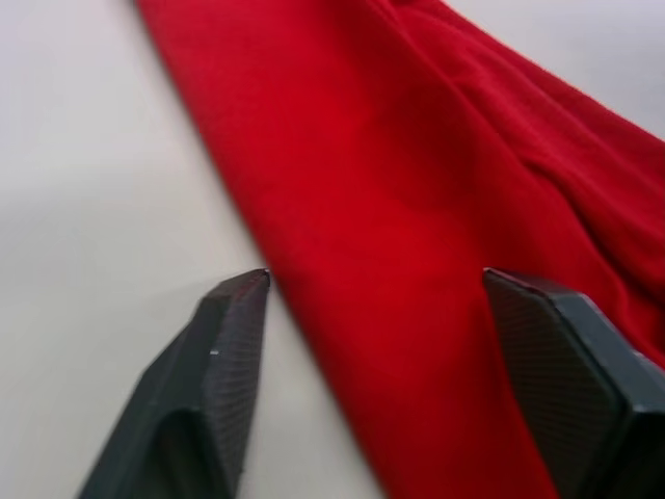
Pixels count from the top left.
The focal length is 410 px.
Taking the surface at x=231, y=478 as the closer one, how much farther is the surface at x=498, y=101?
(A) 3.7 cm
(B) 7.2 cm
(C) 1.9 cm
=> B
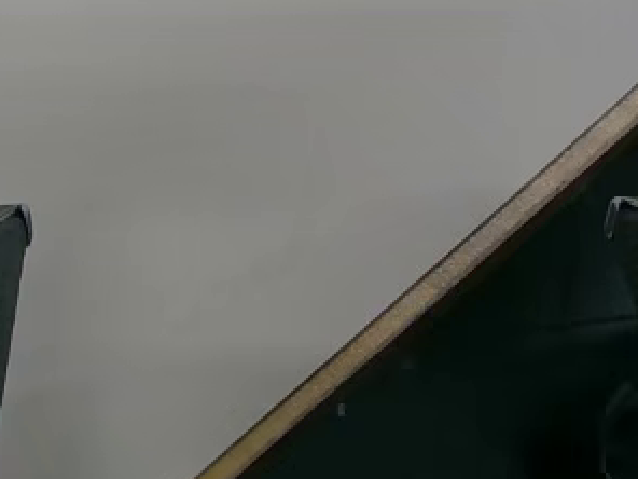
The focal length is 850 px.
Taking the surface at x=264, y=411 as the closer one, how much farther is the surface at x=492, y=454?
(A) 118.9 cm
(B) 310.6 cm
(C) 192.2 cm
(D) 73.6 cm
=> D
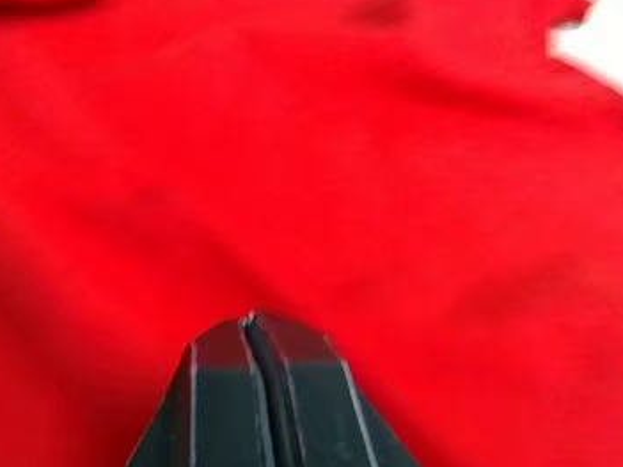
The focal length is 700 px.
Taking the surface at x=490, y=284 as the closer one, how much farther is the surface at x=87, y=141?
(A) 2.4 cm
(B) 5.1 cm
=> A
